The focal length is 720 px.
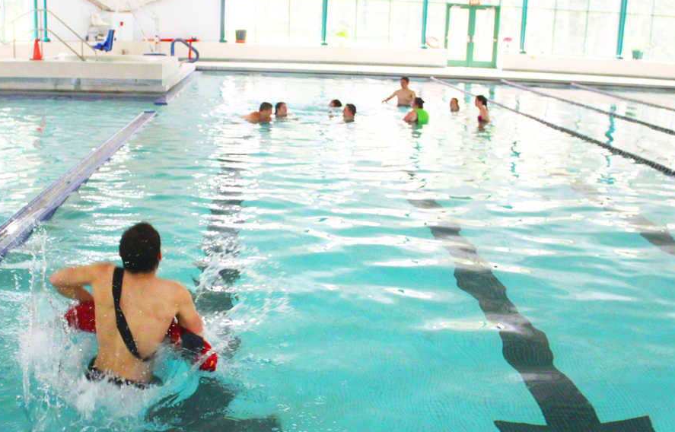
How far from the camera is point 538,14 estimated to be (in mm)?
55513

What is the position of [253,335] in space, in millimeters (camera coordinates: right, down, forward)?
(-388, 551, 3342)

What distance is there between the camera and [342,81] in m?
18.5

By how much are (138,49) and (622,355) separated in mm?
20993

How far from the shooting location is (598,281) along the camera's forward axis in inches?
165

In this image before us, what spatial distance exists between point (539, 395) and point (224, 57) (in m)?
21.7

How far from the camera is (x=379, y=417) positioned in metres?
2.67

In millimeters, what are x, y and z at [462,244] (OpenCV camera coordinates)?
(822, 188, 4788)

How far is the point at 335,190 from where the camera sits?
6.27 metres

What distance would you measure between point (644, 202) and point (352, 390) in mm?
4400

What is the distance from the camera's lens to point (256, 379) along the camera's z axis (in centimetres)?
293

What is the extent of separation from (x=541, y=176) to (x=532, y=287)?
3.46 metres

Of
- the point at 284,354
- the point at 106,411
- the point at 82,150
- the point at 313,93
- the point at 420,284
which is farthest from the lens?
the point at 313,93

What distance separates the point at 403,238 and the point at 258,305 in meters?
1.53

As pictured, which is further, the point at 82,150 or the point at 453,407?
the point at 82,150

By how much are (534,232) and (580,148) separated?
182 inches

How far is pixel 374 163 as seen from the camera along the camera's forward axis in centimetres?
768

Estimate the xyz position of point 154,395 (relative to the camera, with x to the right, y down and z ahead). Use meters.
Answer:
(-0.68, 0.67, 2.66)

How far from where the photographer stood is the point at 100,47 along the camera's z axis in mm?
17680

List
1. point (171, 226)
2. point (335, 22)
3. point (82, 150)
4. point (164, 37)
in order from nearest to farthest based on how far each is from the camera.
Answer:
1. point (171, 226)
2. point (82, 150)
3. point (164, 37)
4. point (335, 22)

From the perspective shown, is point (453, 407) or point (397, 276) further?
point (397, 276)

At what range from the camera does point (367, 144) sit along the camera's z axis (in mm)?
8967

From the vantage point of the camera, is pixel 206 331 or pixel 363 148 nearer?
pixel 206 331
